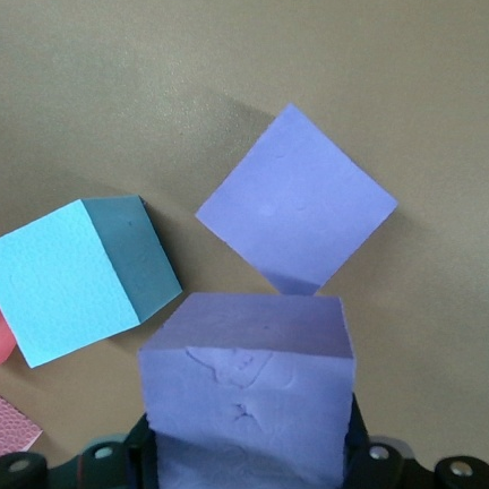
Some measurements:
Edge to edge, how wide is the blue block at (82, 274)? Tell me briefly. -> About 8.1 cm, judging by the image.
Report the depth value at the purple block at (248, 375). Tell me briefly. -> Looks like 12.0 cm.
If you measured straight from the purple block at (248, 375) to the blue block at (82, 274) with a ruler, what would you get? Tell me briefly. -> Close to 10.9 cm.
